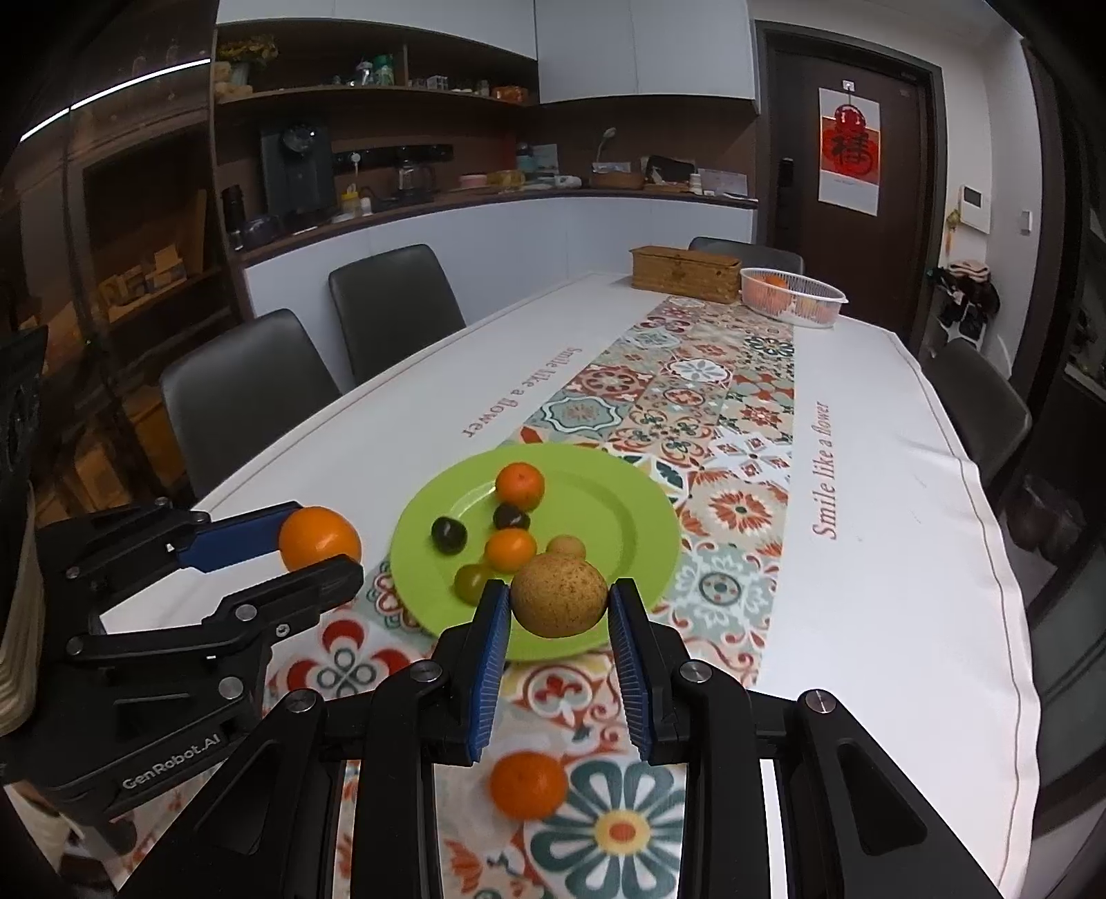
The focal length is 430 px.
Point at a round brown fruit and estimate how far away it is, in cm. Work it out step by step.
Position in the image: (558, 597)
Endpoints: (511, 595), (606, 595)
Apparent size = 606 - 511 = 95 px
Physical size: about 2.6 cm
Distance = focal length * physical size / apparent size = 430 * 2.6 / 95 = 11.8 cm
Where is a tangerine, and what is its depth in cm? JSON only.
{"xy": [527, 783], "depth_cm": 16.3}
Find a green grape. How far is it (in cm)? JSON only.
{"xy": [471, 579], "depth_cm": 27.2}
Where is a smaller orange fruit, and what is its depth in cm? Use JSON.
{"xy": [510, 548], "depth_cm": 29.1}
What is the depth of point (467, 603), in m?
0.274
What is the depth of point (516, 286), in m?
1.624
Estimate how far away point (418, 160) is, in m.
1.381
